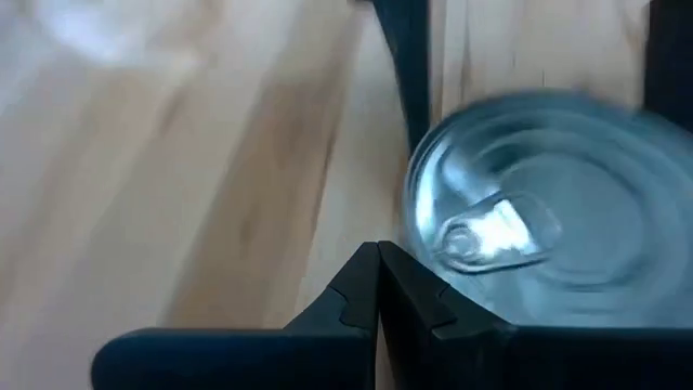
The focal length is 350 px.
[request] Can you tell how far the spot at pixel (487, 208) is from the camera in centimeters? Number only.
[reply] 11.5
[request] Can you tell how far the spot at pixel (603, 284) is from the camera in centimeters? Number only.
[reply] 10.4
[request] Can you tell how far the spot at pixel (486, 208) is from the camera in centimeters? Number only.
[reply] 11.5
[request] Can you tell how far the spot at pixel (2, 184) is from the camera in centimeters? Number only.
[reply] 14.0
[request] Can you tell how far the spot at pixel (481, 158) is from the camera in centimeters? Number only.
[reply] 11.9
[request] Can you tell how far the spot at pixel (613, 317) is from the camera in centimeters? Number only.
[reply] 10.1
